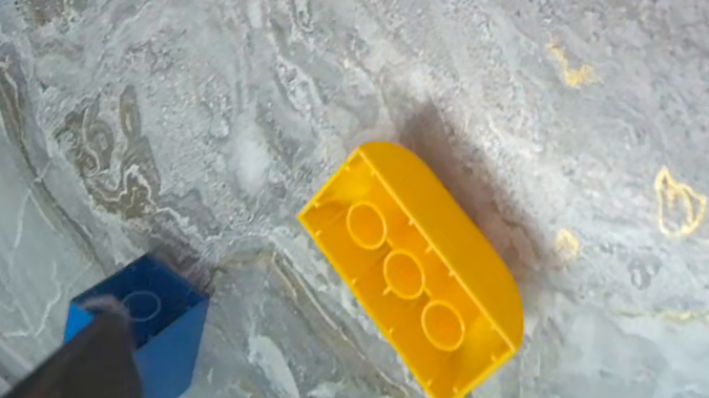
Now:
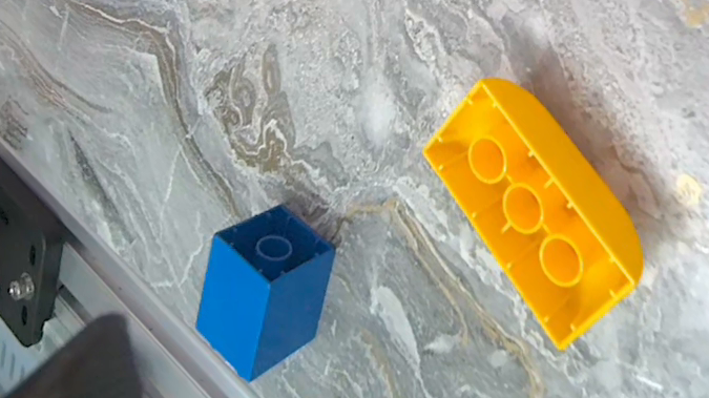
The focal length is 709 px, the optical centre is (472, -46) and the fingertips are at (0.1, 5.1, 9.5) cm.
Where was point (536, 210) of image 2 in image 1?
[417, 276]
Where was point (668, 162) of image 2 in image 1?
[547, 217]
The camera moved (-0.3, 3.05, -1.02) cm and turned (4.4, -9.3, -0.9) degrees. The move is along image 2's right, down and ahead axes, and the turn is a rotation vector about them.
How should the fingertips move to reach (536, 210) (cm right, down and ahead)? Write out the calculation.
In image 1: (417, 276)
Lens distortion: small
Corrected for the turn = (417, 276) rotated by (-4.4, 9.3, 0.9) degrees = (527, 344)
Shift in y = 344 - 210 = 134 px
Pixels from centre = 344 - (-46) = 390 px
Depth = (focal length * move down - pixels from centre * move ahead) / shift = (709 * 3.05 - 390 * (-1.02)) / 134 = (2162.45 - (-397.8)) / 134 = 2560.25 / 134 = 19.1 cm
Right of the camera ≈ 1.7 cm
Down from the camera ≈ 6.5 cm
From the fingertips = (right, down, depth) - fingertips = (1.7, 6.5, 19.1) - (0.1, 5.1, 9.5) = (1.6, 1.4, 9.6) cm
If I closed now, would that point be between the fingertips? no
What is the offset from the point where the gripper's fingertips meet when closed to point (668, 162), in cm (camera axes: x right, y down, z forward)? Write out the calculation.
In image 1: (547, 217)
Lens distortion: small
Corrected for the turn = (547, 217) rotated by (-4.4, 9.3, 0.9) degrees = (666, 293)
Shift in y = 293 - 162 = 131 px
Pixels from centre = 293 - (-46) = 339 px
Depth = (focal length * move down - pixels from centre * move ahead) / shift = (709 * 3.05 - 339 * (-1.02)) / 131 = (2162.45 - (-345.78)) / 131 = 2508.23 / 131 = 19.1 cm
Right of the camera ≈ 5.3 cm
Down from the camera ≈ 5.3 cm
From the fingertips = (right, down, depth) - fingertips = (5.3, 5.3, 19.1) - (0.1, 5.1, 9.5) = (5.2, 0.2, 9.6) cm
If I closed now, would that point be between the fingertips? no
